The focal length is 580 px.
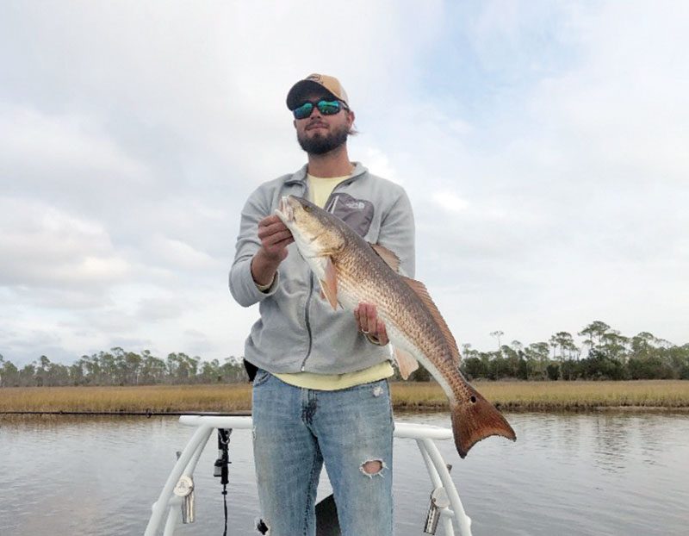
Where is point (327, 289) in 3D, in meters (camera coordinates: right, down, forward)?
(-0.08, 0.11, 2.79)

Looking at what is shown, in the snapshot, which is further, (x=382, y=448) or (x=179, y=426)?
(x=179, y=426)

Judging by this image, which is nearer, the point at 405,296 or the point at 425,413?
the point at 405,296

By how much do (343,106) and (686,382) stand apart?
74748 millimetres

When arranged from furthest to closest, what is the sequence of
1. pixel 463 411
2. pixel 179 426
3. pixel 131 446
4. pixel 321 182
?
pixel 179 426, pixel 131 446, pixel 321 182, pixel 463 411

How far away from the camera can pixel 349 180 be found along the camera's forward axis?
10.9ft

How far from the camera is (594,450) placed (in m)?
24.4

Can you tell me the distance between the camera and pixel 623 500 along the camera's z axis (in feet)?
55.8

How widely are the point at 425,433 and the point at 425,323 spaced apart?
50.0 inches

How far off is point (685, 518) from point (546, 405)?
27929 millimetres

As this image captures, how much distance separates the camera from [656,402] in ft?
139

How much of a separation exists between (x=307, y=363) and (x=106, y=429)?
33.1m

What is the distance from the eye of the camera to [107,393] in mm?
42469

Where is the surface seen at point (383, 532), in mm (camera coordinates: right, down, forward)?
(197, 1326, 2893)

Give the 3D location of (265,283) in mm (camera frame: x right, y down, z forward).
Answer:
(-395, 80, 2889)

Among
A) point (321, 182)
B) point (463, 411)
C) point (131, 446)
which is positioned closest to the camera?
point (463, 411)

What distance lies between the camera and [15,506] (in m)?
16.2

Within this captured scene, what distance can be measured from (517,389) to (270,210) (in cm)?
5033

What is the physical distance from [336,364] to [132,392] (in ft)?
152

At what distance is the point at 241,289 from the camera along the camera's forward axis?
2.97m

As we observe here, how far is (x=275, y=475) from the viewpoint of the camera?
9.77 feet

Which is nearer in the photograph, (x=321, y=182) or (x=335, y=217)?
(x=335, y=217)

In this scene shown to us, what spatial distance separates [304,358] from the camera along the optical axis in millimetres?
2943
